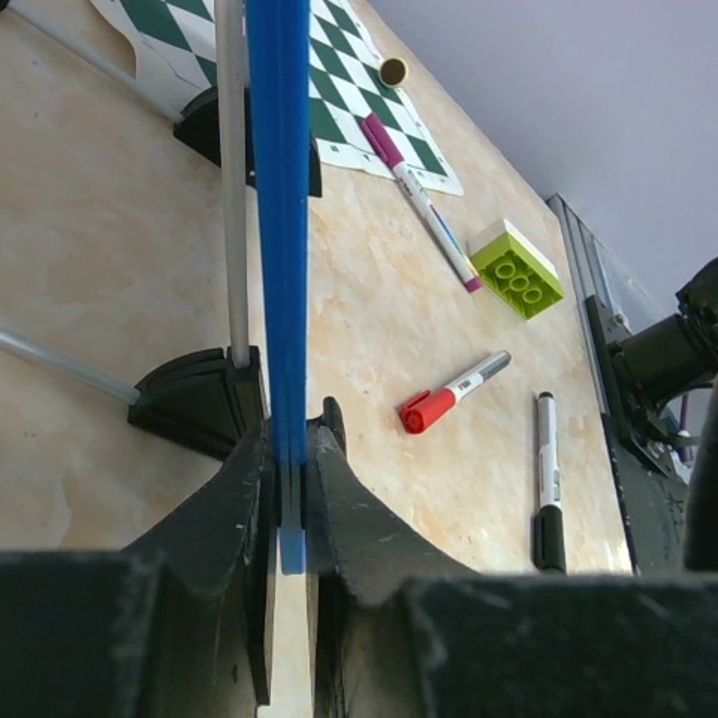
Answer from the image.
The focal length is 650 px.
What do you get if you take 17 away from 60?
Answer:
You get 43
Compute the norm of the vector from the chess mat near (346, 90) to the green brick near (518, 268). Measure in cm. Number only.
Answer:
17.7
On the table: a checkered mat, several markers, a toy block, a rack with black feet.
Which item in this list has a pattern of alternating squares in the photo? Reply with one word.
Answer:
Mat
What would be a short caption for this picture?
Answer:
Robot gripper holding a blue strip
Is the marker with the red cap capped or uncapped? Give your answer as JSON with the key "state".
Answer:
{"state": "capped"}
